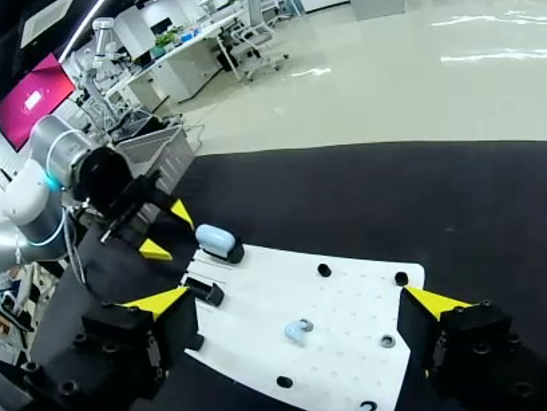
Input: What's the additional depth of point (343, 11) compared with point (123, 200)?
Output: 347.9 cm
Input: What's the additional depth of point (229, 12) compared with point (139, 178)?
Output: 316.4 cm
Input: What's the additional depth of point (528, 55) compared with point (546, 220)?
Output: 110.6 cm
